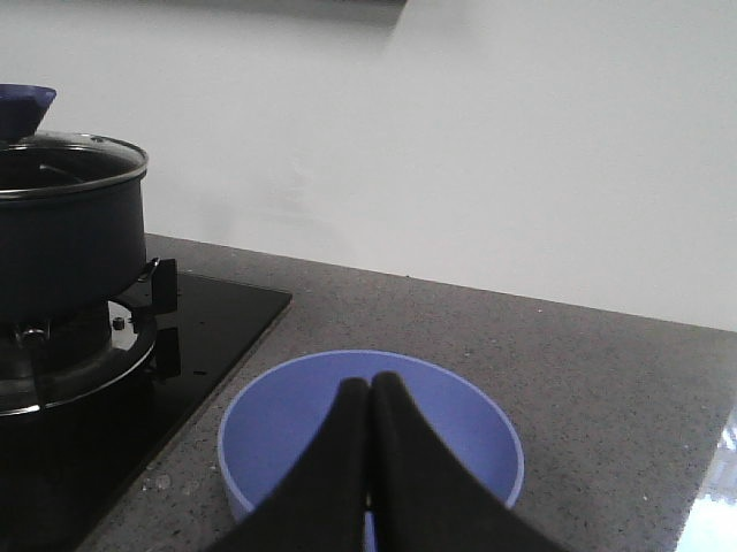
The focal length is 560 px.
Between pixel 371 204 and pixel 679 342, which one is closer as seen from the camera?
pixel 679 342

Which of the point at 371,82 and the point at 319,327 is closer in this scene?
the point at 319,327

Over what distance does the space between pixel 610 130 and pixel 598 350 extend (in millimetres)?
216

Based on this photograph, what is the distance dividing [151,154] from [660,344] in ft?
1.913

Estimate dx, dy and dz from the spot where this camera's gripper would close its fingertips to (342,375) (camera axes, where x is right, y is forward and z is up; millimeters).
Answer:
(-19, 228, -36)

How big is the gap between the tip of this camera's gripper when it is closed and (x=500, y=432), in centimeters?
19.7

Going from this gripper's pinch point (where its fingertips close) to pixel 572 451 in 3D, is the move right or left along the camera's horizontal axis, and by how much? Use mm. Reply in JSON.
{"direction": "right", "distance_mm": 136}

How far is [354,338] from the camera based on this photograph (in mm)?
509

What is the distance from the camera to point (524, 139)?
57.8 cm

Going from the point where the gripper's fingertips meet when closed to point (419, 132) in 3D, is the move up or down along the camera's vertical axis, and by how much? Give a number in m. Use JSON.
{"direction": "up", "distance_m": 0.171}

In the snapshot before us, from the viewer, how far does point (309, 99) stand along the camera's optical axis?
23.76 inches

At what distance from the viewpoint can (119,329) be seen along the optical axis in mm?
449

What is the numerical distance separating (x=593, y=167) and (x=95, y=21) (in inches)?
21.79

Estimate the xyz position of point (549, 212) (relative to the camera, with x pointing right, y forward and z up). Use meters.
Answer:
(0.188, 0.600, 0.055)

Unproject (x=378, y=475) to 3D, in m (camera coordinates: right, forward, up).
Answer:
(0.001, 0.088, -0.033)

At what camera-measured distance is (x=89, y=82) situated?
2.112ft

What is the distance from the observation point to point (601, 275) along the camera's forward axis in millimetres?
614

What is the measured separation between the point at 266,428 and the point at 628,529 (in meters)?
0.217

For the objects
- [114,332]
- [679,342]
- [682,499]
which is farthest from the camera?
[679,342]

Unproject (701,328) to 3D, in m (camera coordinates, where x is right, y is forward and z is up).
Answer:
(0.336, 0.581, -0.066)

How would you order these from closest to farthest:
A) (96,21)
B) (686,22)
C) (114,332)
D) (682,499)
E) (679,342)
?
(682,499)
(114,332)
(686,22)
(679,342)
(96,21)

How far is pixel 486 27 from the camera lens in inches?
21.62

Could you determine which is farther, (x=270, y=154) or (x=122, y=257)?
(x=270, y=154)

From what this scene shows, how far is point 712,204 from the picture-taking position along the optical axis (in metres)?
0.567

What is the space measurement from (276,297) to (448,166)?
228 mm

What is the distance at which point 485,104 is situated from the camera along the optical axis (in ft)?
1.881

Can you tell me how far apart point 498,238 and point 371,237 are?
142 millimetres
